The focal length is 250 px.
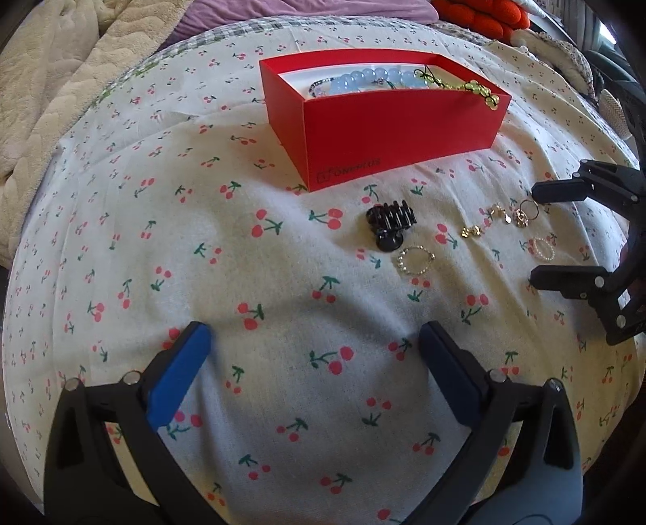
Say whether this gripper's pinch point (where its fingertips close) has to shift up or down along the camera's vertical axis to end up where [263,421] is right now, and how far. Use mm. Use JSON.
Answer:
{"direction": "down", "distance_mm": 30}

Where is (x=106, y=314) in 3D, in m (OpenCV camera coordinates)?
(-0.118, 0.034, 0.103)

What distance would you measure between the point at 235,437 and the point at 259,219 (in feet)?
0.34

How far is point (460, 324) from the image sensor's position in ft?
0.32

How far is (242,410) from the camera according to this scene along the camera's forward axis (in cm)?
8.2

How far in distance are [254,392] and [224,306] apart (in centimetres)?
4.0

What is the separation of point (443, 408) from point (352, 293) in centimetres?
6.6

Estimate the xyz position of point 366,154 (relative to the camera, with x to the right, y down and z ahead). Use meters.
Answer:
(0.030, -0.056, 0.129)

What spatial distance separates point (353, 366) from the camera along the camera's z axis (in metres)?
0.09

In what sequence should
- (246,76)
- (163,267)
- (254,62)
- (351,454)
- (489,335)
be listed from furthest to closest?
(254,62), (246,76), (163,267), (489,335), (351,454)

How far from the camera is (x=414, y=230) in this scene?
0.406ft

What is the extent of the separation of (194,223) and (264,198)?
41mm

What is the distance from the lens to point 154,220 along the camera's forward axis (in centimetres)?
12.9

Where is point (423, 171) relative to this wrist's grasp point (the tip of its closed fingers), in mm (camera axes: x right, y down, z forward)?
(70, -87, 10)

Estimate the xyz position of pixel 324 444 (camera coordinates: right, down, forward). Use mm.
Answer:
(4, 72, 74)

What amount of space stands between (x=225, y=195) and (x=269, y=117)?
3.43 inches

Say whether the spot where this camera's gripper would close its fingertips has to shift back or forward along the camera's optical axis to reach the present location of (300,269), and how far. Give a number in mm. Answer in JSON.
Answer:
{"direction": "back", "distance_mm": 18}

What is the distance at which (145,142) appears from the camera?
0.574 ft

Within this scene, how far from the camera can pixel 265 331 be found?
9.9 centimetres

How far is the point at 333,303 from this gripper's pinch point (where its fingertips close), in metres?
0.03

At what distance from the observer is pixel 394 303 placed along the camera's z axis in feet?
0.35

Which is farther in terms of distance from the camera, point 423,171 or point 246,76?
point 246,76

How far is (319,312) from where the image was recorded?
0.336 feet

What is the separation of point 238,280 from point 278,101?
0.351 ft

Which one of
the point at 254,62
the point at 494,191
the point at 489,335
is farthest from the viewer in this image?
the point at 254,62

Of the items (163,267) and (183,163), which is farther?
(183,163)

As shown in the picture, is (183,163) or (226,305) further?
(183,163)
